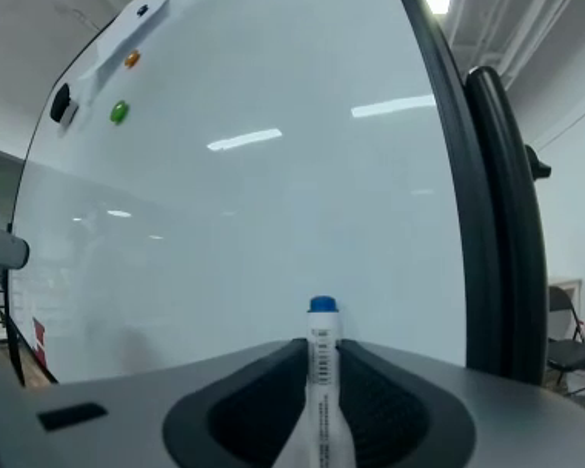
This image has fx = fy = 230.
camera distance: the spot at (x=142, y=128) less than the spot at (x=254, y=122)?
no
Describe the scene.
A gripper holds a white marker with a blue end in front of a large whiteboard with a dark frame. Ceiling lights reflect off the board, and a few small colored items are attached near its upper left. A dark chair is partly visible at the right edge.
Camera distance of the white whiteboard marker at pixel (x=324, y=425)? Spell it out.
four inches
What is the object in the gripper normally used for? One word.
Writing
Say whether the spot at (x=279, y=65) sits closer to the lens than the spot at (x=376, y=60) does.
no
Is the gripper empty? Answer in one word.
No
